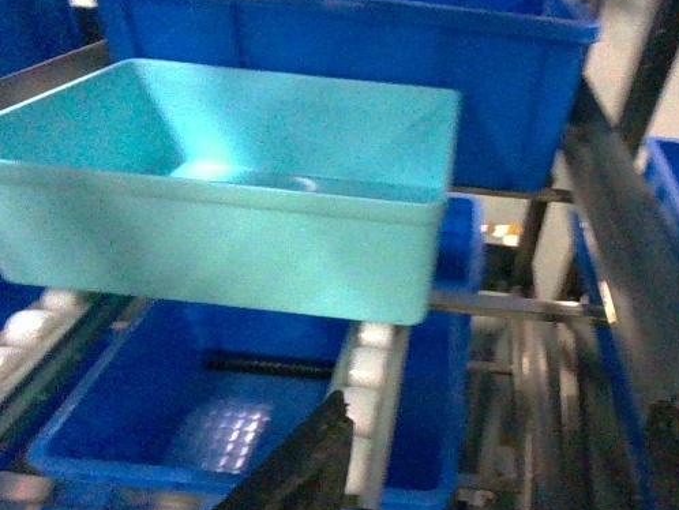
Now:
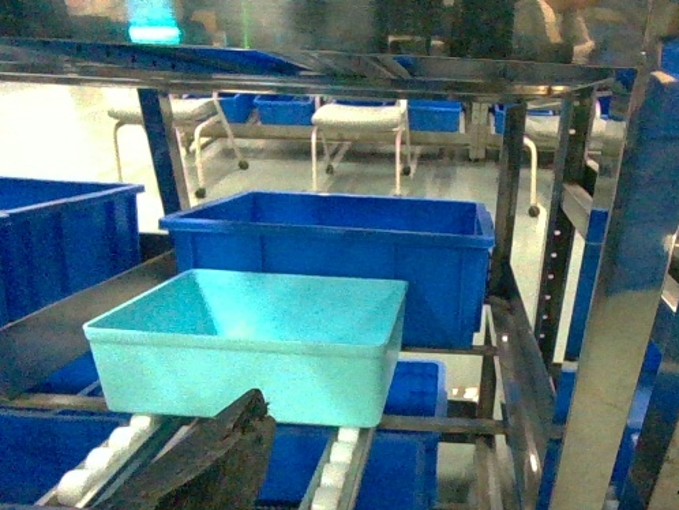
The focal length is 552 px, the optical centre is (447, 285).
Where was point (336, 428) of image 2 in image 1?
[356, 323]
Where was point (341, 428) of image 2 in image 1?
[365, 324]
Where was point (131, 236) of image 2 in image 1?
[60, 7]
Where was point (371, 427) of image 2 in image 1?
[410, 324]
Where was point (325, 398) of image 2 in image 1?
[342, 281]
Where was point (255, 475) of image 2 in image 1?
on the gripper
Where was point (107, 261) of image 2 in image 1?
[26, 42]
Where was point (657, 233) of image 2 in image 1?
out of view
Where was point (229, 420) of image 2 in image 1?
on the gripper
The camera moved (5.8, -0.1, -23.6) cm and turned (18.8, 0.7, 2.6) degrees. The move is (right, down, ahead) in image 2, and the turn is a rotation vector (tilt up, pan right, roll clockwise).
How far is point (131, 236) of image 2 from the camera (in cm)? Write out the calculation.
Match in image 1: (60, 7)
Lens distortion: small
With the camera's turn undone = (60, 7) rotated by (-18.8, -0.7, -2.6) degrees = (80, 223)
Shift in x = 80 - 131 = -51 px
Pixels from centre = 80 - 447 = -367 px
Depth = (focal length × move right - pixels from centre × move ahead) / shift = (552 × 5.8 - (-367) × (-23.6)) / (-51) = (3201.6 - 8661.2) / (-51) = -5459.6 / (-51) = 107.1 cm
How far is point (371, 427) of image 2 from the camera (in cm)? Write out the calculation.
Match in image 1: (410, 324)
Lens distortion: small
With the camera's turn undone = (410, 324) rotated by (-18.8, -0.7, -2.6) degrees = (406, 520)
Shift in y = 520 - 427 = 93 px
Pixels from centre = 520 - 285 = 235 px
Depth = (focal length × move down - pixels from centre × move ahead) / shift = (552 × (-0.1) - 235 × (-23.6)) / 93 = (-55.2 - (-5546)) / 93 = 5490.8 / 93 = 59.0 cm
